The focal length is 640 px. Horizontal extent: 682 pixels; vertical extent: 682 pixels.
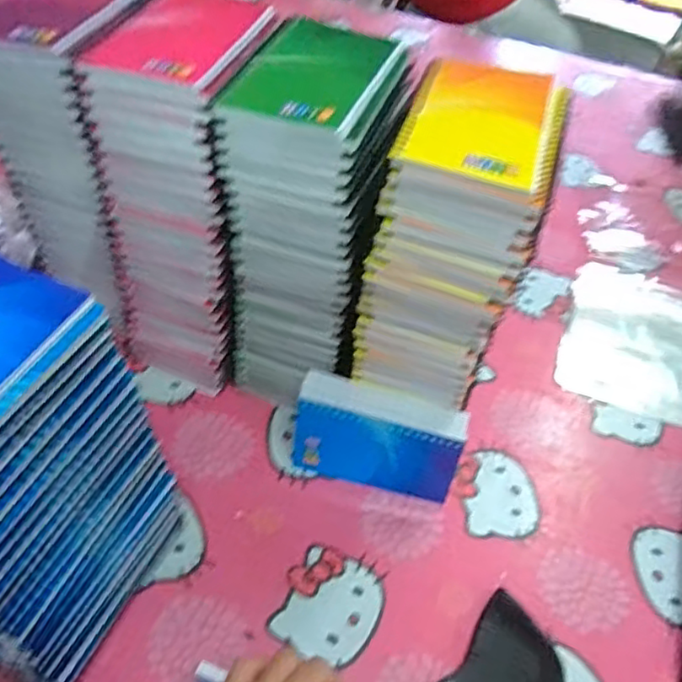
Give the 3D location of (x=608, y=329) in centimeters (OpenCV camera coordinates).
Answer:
(28.6, -1.3, 67.8)

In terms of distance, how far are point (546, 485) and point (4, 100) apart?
1.695ft

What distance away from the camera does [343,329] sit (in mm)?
485

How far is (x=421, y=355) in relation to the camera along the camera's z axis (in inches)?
18.24

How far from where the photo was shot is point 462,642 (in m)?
0.46

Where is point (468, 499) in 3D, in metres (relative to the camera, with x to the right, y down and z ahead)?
(0.106, 0.132, 0.532)

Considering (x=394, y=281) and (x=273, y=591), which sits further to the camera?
(x=273, y=591)

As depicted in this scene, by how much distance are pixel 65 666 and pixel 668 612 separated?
429 millimetres

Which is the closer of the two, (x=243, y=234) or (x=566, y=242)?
(x=243, y=234)

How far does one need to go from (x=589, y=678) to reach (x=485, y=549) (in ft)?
0.36

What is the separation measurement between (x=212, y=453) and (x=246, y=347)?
0.314ft

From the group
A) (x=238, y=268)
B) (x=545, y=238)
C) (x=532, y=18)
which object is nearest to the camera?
(x=238, y=268)

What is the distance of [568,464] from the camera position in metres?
0.56

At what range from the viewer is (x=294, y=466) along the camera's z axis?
53.9 centimetres

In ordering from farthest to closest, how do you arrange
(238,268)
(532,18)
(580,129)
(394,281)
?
1. (532,18)
2. (580,129)
3. (238,268)
4. (394,281)

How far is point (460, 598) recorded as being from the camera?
0.48 m

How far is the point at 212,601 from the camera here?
47.0 centimetres

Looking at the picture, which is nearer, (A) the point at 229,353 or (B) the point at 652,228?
(A) the point at 229,353

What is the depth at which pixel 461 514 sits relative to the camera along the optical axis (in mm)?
524

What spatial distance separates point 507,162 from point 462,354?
0.15 meters

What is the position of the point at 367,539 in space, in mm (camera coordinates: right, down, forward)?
(21, 157, 506)

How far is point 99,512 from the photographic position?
0.38 m

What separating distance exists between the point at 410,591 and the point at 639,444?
25.5 centimetres
